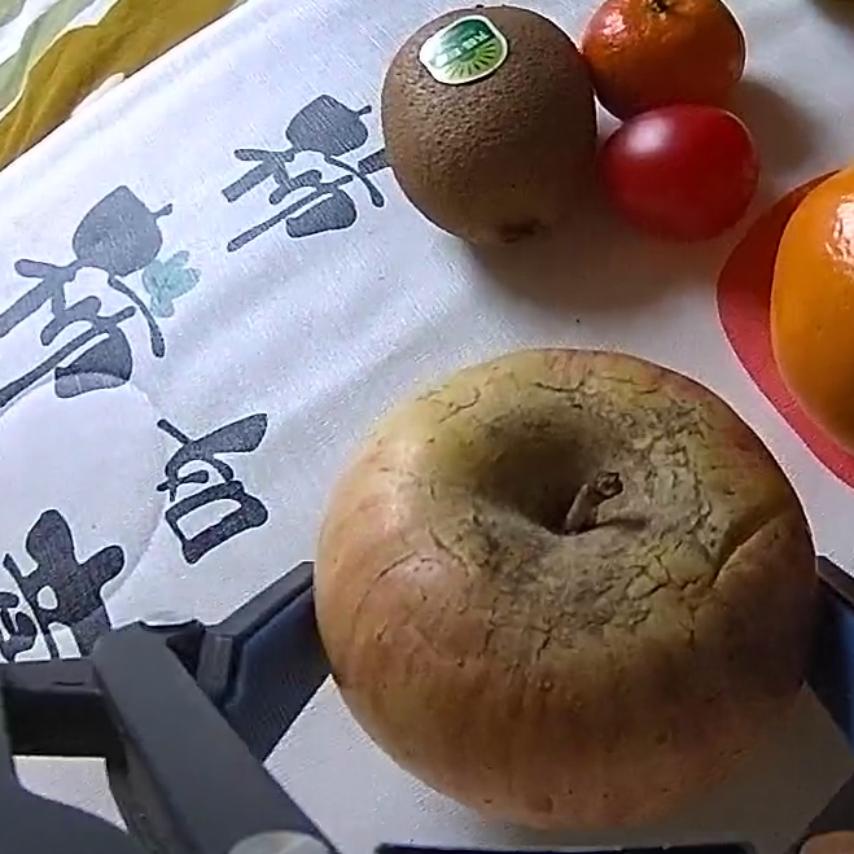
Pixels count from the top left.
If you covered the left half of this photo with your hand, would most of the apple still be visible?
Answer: yes
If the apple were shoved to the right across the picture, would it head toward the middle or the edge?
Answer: the edge
